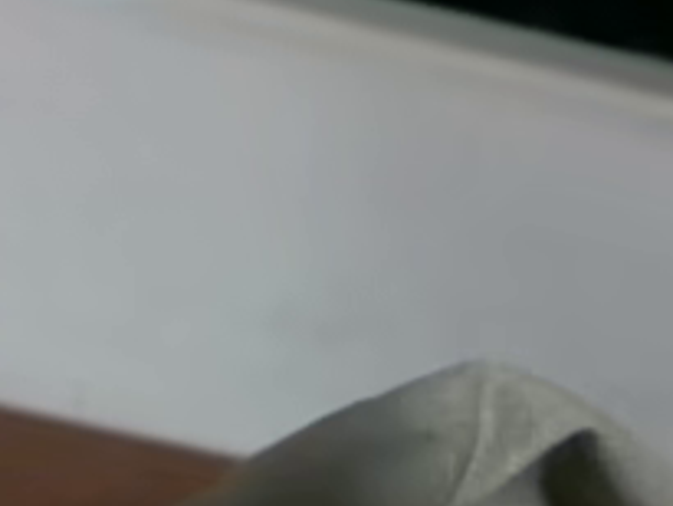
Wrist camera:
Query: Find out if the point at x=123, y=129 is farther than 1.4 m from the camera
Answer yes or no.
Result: no
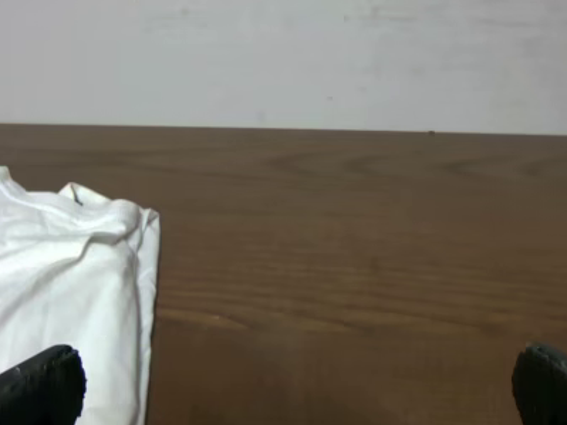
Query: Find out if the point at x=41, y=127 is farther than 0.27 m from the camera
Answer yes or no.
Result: yes
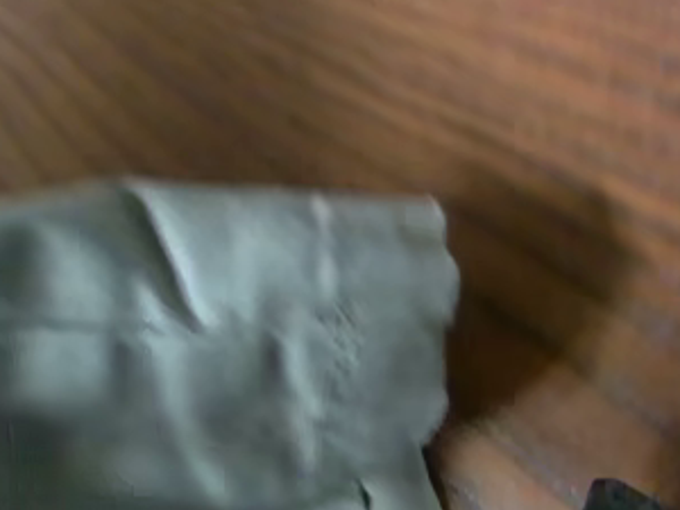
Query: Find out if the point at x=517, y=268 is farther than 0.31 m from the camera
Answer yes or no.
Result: no
